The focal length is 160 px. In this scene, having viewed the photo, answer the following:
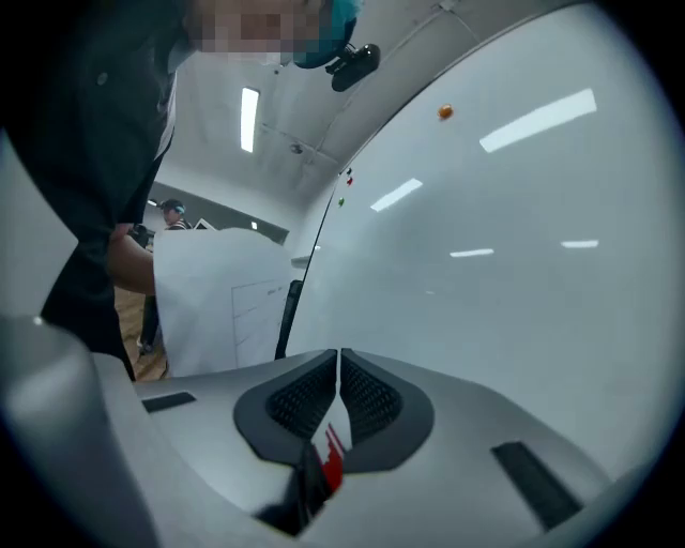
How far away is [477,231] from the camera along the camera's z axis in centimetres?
10.9

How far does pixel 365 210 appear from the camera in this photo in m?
0.326

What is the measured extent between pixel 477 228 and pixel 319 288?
0.394 meters

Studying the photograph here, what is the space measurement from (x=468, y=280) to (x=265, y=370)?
0.485 feet

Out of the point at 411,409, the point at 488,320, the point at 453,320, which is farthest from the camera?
the point at 453,320

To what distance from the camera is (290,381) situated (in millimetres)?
66

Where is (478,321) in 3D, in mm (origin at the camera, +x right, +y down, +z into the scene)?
(95, 35, 91)

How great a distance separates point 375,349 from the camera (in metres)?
0.177

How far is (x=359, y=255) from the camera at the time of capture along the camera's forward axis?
0.293 metres

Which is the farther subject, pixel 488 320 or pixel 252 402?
pixel 488 320

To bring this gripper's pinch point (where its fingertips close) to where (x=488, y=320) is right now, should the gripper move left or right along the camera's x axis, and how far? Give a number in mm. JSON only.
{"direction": "right", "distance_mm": 105}

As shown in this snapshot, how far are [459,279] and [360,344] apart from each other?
0.147m

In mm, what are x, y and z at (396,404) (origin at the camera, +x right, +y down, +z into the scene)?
(24, 58, 57)

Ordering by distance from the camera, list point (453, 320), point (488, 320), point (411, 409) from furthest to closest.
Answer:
point (453, 320) > point (488, 320) > point (411, 409)

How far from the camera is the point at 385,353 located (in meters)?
0.160

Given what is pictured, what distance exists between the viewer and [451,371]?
0.096 metres

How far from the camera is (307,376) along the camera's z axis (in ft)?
0.257

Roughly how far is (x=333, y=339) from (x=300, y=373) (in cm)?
22.1

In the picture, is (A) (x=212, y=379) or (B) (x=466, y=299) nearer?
(A) (x=212, y=379)

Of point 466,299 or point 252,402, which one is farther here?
point 466,299

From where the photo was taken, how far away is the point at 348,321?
0.252m

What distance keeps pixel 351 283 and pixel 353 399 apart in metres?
0.207

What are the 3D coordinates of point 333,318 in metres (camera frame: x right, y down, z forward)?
(-0.018, 0.091, 0.309)

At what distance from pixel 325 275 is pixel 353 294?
7.10 inches

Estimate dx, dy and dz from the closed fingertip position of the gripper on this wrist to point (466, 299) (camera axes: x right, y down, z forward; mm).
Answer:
(101, -32, -2)

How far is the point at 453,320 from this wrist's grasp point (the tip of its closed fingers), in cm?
9.4
